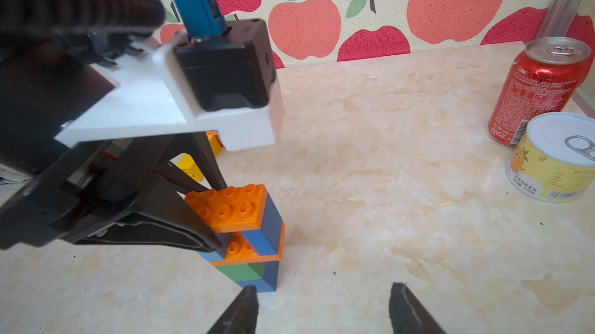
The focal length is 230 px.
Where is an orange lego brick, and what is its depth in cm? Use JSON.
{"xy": [232, 208], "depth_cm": 16.5}
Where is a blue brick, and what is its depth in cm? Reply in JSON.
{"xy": [263, 238], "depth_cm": 17.1}
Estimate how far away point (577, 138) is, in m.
0.244
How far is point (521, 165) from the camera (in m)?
0.271
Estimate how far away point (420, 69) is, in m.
0.493
